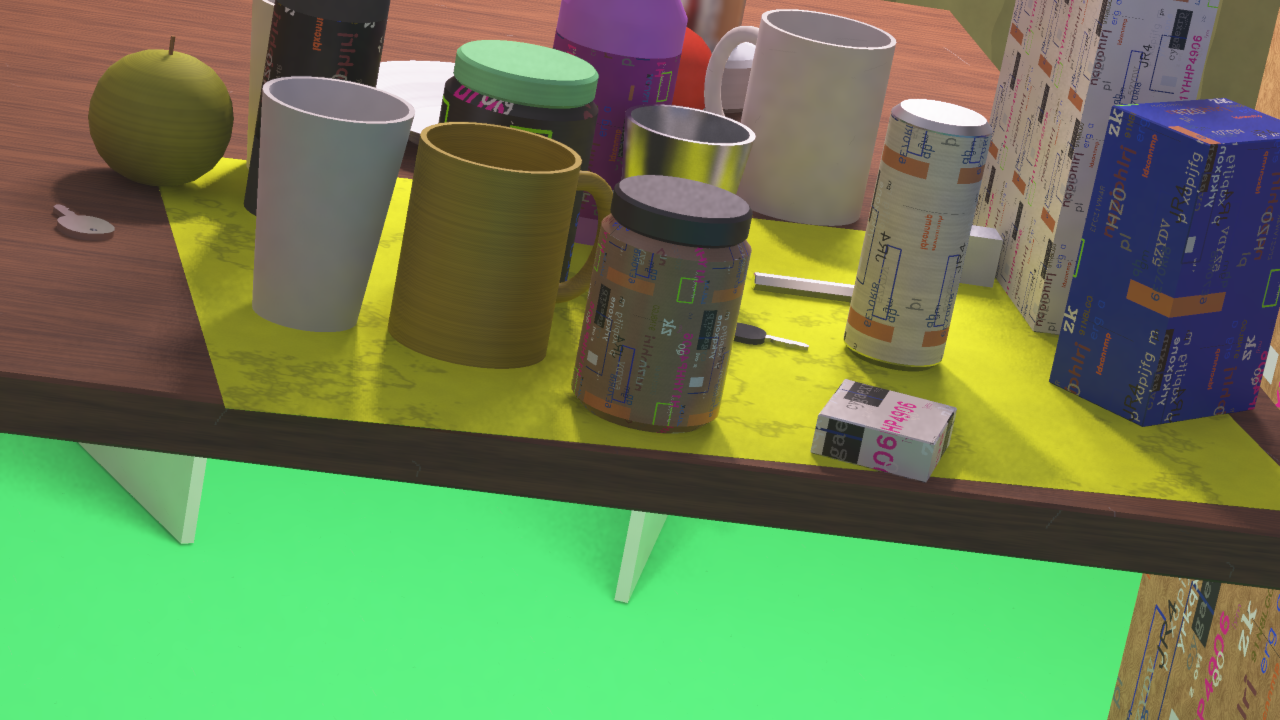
Say which is nearer to the lens: the can at (x=917, y=234) or the spot at pixel (x=892, y=91).
1: the spot at pixel (x=892, y=91) 2: the can at (x=917, y=234)
2
Say which is nearer to the lens: the spot at pixel (x=285, y=565) or the spot at pixel (x=1177, y=230).
1: the spot at pixel (x=285, y=565) 2: the spot at pixel (x=1177, y=230)
2
Say which is nearer to the lens: the spot at pixel (x=761, y=218) or the cup at (x=323, y=197).
1: the spot at pixel (x=761, y=218) 2: the cup at (x=323, y=197)
2
